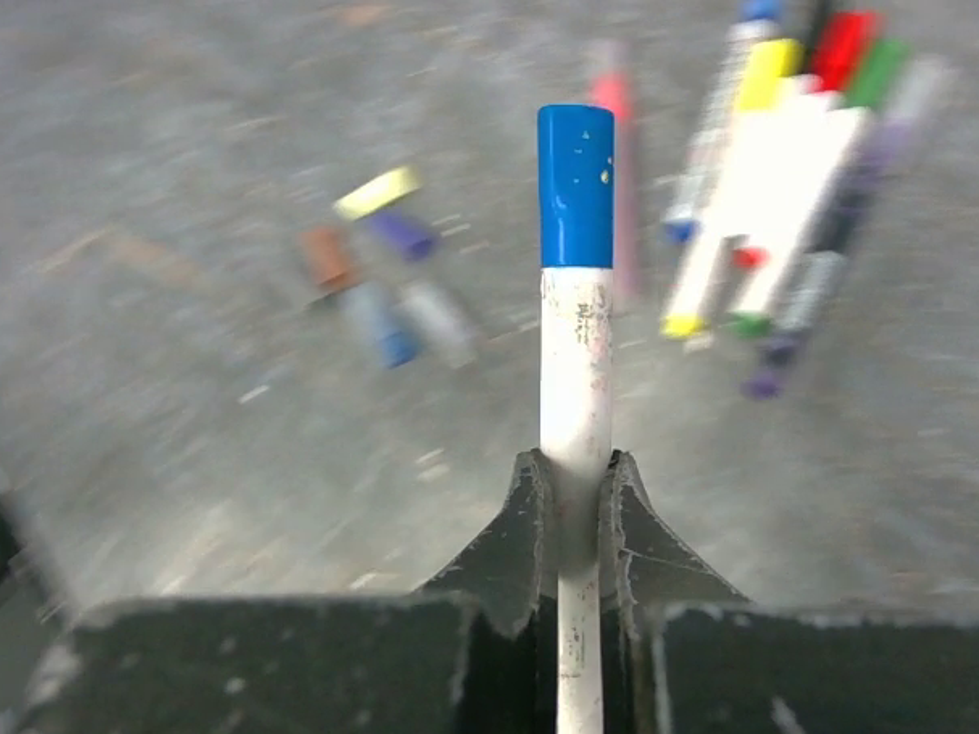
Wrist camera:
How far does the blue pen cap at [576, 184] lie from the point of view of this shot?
13.4 cm
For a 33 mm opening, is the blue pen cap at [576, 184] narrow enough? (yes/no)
yes
